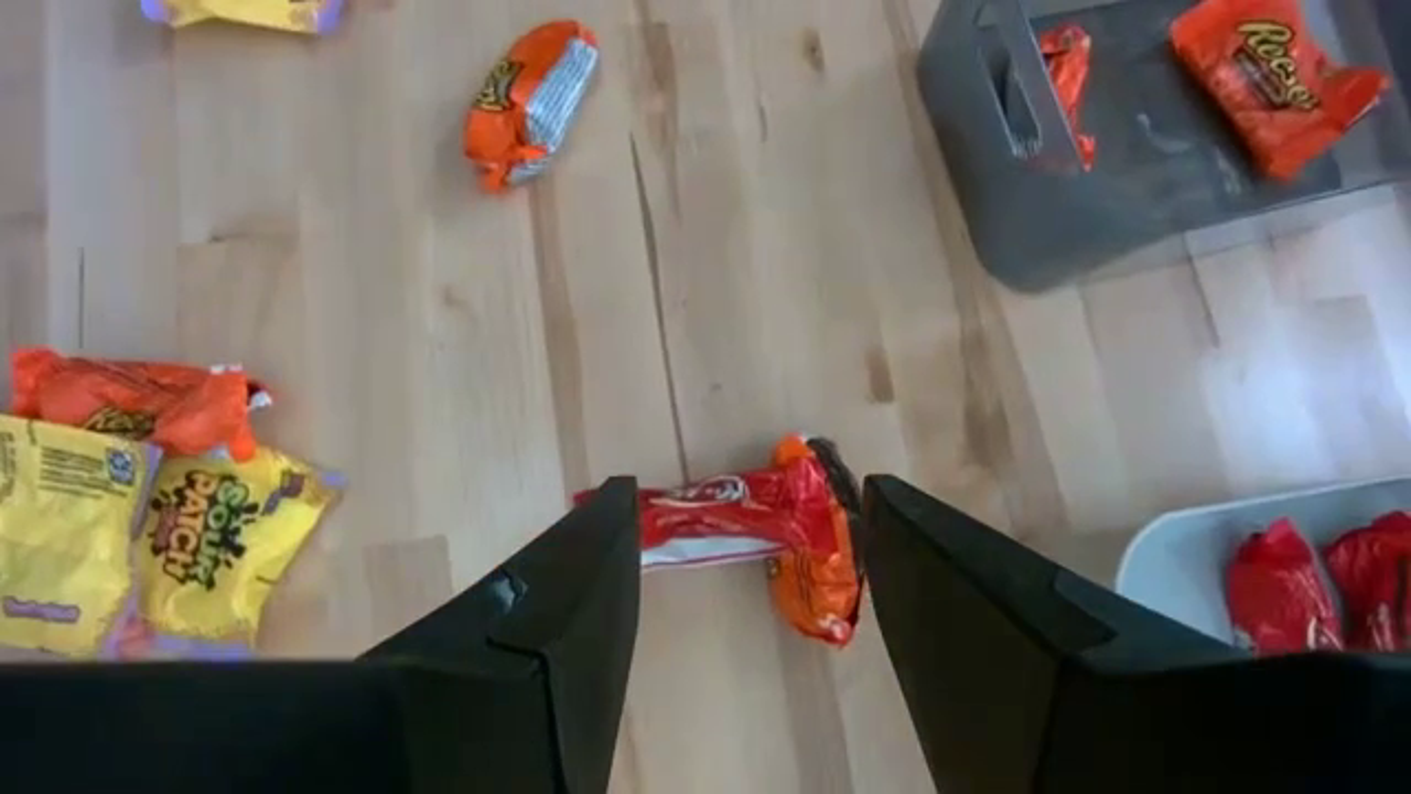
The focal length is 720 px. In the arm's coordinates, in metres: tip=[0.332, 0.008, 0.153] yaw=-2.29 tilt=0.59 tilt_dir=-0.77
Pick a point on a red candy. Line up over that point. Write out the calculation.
Red candy: pixel (739, 519)
Going straight down, the gripper lands at: (719, 537)
Error right in the image: about 0.007 m
Error up in the image: about 0.006 m
Image right, in the arm's axes = (cos(yaw), sin(yaw)) = (cos(-2.29), sin(-2.29)) = (-0.659, -0.752)
Image up, in the arm's axes = (-sin(yaw), cos(yaw)) = (0.752, -0.659)
Move = error right * image right + error up * image up = 0.007 * (-0.659, -0.752) + 0.006 * (0.752, -0.659) = (0.000, -0.009) m
Goal = tip + move = (0.332, 0.008) + (0.000, -0.009) = (0.332, -0.001) m
Length of the move = sqrt(0.000^2 + (-0.009)^2) = 0.009 m
Already lined up (within 0.02 m)? 0.009 < 0.02, so yes
